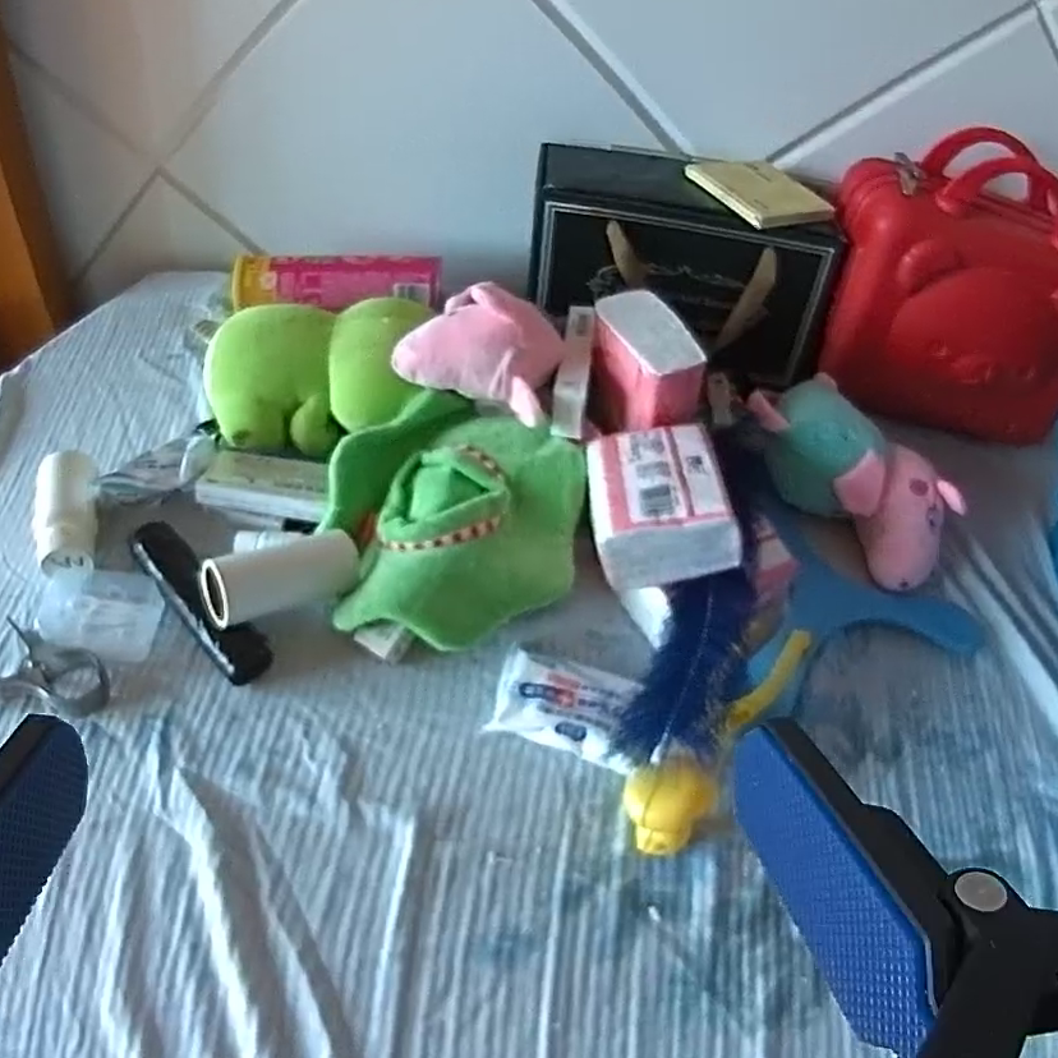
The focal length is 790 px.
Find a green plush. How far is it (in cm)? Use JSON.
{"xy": [295, 377], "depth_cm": 62.7}
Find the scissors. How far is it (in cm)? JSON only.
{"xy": [60, 677], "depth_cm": 52.2}
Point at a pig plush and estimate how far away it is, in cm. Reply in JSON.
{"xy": [898, 538], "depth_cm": 54.2}
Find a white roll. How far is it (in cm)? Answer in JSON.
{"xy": [68, 481], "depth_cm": 58.3}
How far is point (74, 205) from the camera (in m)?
0.846
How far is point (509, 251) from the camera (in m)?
0.815
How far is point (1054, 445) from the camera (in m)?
0.655
